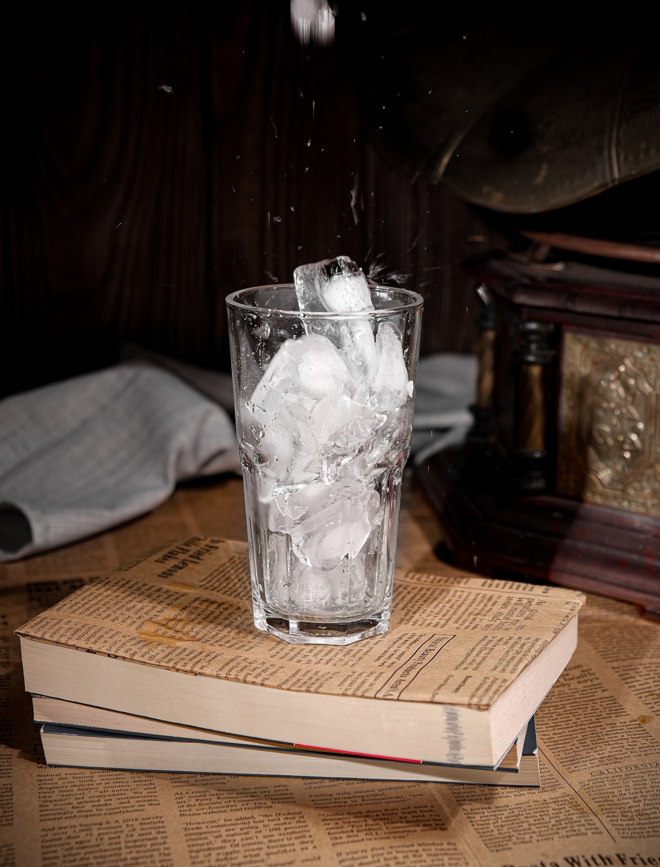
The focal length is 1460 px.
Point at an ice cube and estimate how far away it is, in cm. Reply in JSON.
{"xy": [303, 371], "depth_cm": 62.0}
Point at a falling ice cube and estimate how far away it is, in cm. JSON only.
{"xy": [340, 299], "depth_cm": 65.1}
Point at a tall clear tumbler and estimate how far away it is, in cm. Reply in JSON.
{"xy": [323, 457], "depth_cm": 62.9}
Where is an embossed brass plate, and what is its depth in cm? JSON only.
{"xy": [611, 423], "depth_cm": 83.2}
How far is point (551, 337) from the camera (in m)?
0.848
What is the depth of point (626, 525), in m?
0.824
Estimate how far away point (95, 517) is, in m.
0.916
